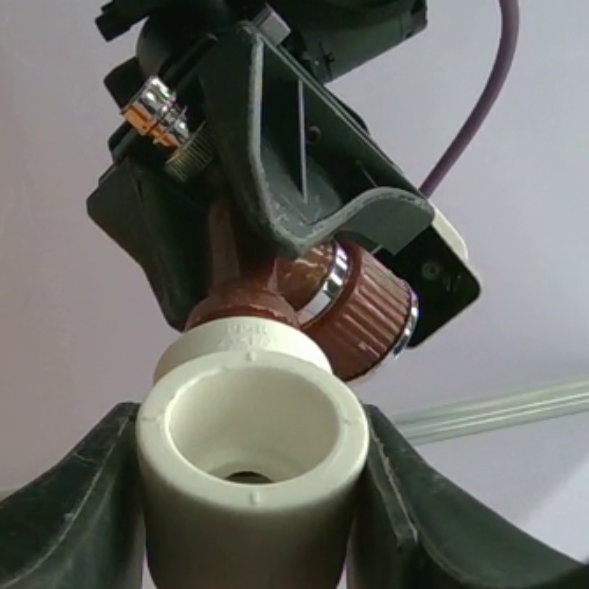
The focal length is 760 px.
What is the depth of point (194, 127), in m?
0.22
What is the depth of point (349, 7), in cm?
29.7
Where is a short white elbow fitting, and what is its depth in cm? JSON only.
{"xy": [250, 414], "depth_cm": 13.1}
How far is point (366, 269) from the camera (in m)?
0.21
